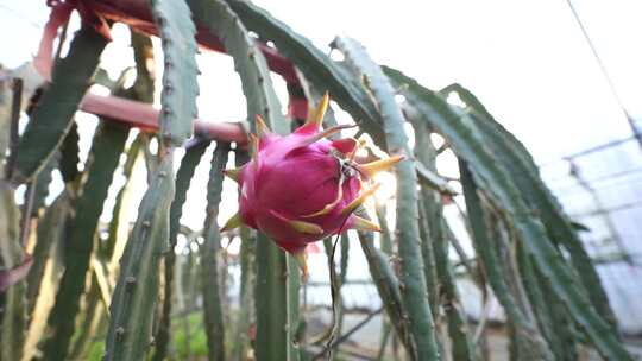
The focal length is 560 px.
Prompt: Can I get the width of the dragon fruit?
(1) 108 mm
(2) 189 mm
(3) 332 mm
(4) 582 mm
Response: 1

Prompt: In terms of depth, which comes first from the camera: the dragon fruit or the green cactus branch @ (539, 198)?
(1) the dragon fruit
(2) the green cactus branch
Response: 1

